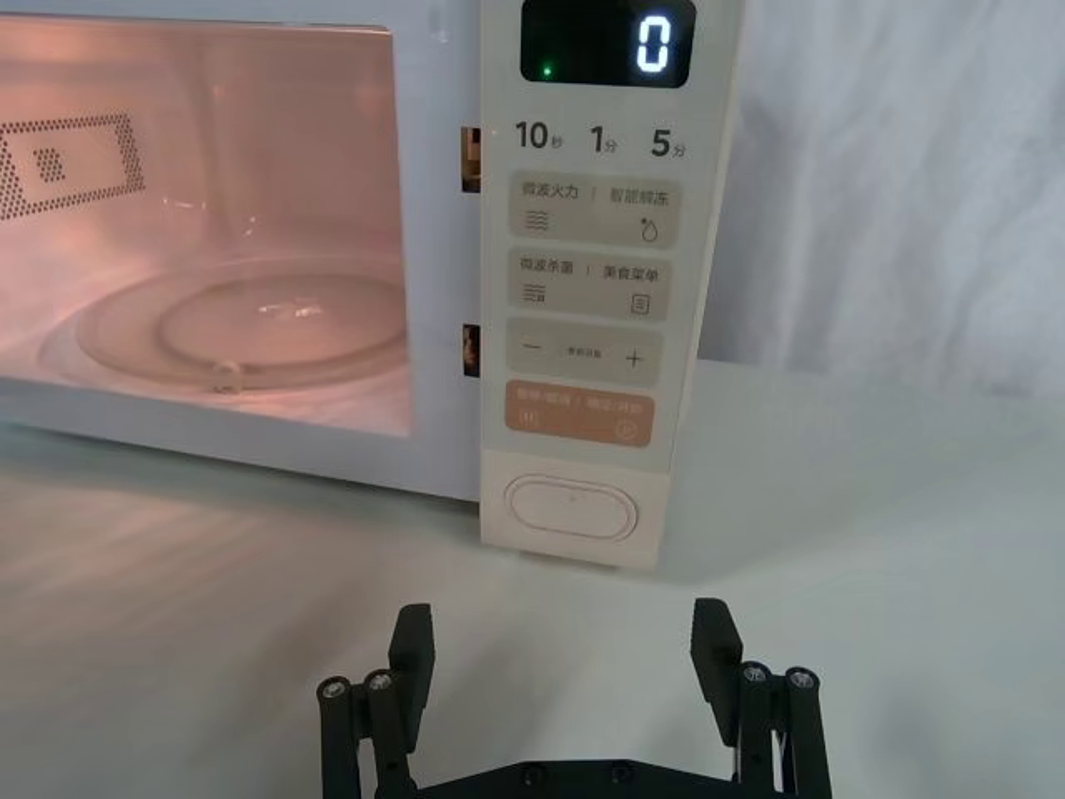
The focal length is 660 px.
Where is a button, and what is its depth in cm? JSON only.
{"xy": [544, 503], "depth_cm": 28.2}
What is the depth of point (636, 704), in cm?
24.6
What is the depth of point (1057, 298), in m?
0.519
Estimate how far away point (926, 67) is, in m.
0.480
